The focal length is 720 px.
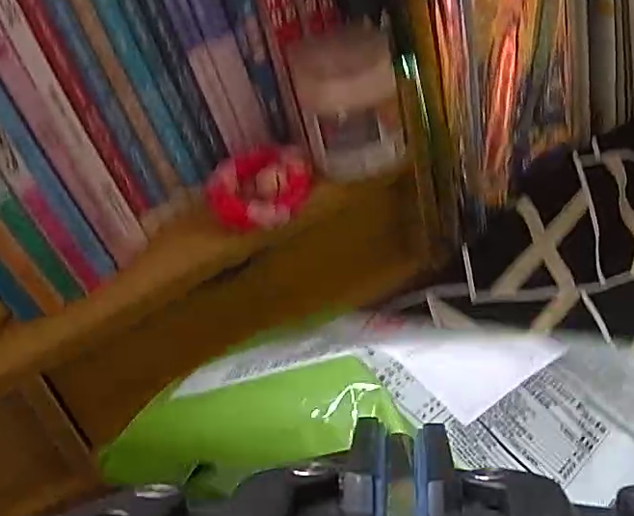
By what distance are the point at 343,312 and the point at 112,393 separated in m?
0.138

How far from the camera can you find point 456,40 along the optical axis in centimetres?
34.8

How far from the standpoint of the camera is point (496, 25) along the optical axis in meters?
0.354

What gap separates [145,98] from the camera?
1.126 ft

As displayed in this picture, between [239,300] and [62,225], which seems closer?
[62,225]

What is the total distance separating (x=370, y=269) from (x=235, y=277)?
0.278 ft

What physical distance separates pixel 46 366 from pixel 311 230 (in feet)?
0.504

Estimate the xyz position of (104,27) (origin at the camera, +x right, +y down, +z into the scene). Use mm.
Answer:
(-102, -108, 317)

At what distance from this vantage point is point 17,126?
0.969 ft

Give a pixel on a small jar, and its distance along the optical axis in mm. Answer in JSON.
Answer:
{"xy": [355, 114], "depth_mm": 349}

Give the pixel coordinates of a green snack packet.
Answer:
(263,413)

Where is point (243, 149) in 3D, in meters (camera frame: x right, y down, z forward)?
(-0.041, -0.059, 0.388)

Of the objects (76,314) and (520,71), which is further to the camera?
(520,71)

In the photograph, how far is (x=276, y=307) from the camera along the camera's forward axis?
389 mm

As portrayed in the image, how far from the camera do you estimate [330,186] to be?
37.0 cm

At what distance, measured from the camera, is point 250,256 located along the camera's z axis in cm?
35.1

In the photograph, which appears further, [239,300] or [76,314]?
[239,300]

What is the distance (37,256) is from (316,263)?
15.1 centimetres

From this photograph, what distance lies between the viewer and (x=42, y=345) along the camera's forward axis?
314mm
